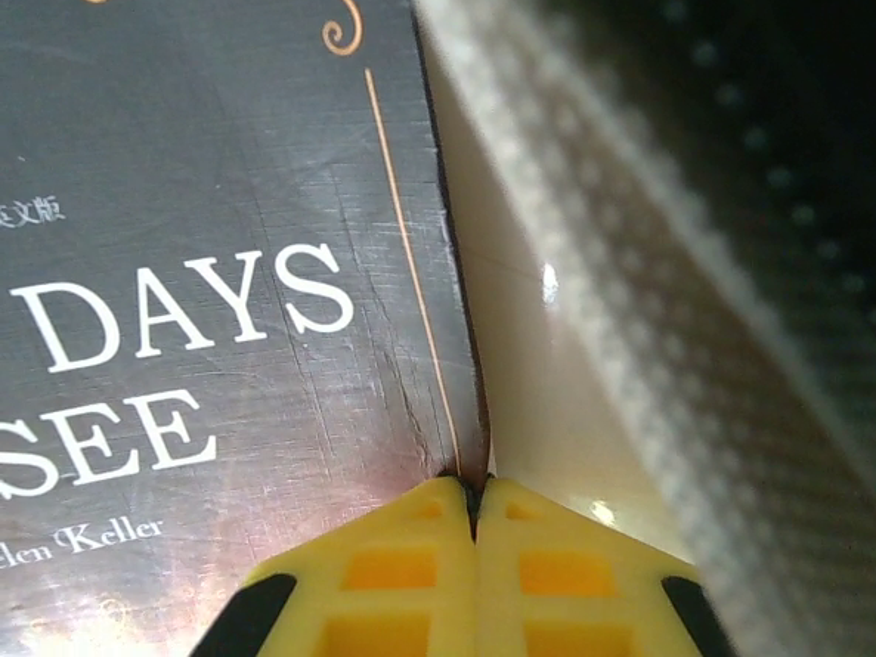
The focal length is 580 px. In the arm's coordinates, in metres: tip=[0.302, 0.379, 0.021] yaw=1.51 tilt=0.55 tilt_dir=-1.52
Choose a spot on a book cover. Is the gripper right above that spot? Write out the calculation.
Book cover: pixel (223, 244)
Where the gripper would land: (519, 455)
Offset right in the image ≈ -0.035 m
Offset up in the image ≈ 0.043 m
Image right, in the arm's axes = (cos(yaw), sin(yaw)) = (cos(1.51), sin(1.51)) = (0.061, 0.998)
Image up, in the arm's axes = (-sin(yaw), cos(yaw)) = (-0.998, 0.061)
Move = offset right · image right + offset up · image up = -0.035 · (0.061, 0.998) + 0.043 · (-0.998, 0.061) = (-0.045, -0.032) m
Goal = tip + move = (0.302, 0.379) + (-0.045, -0.032) = (0.257, 0.347) m
Length of the move = √((-0.045)² + (-0.032)²) = 0.055 m
Lined up (within 0.02 m)? 0.055 ≥ 0.02, so no
